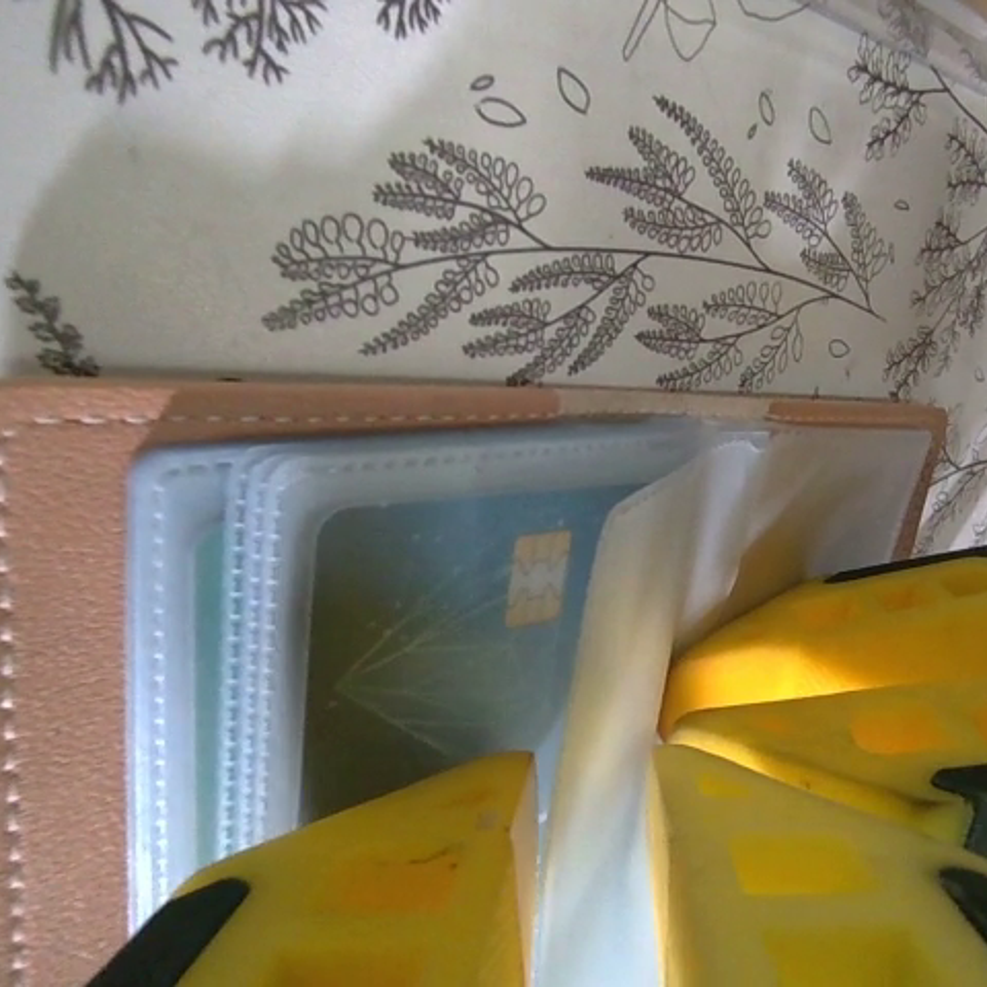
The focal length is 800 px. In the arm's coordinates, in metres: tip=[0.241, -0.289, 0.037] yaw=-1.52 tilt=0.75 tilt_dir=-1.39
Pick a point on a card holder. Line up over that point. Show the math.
Card holder: at (40, 677)
Spot straight below the gripper: (519, 733)
Offset right in the image ≈ -0.047 m
Offset up in the image ≈ 0.026 m
Image right, in the arm's axes = (cos(yaw), sin(yaw)) = (cos(-1.52), sin(-1.52)) = (0.051, -0.999)
Image up, in the arm's axes = (-sin(yaw), cos(yaw)) = (0.999, 0.051)
Move = offset right × image right + offset up × image up = -0.047 × (0.051, -0.999) + 0.026 × (0.999, 0.051) = (0.024, 0.048) m
New position = tip + move = (0.241, -0.289) + (0.024, 0.048) = (0.265, -0.241) m
Distance to move = √(0.024² + 0.048²) = 0.054 m
Lined up already (within 0.02 m)? 0.054 ≥ 0.02, so no
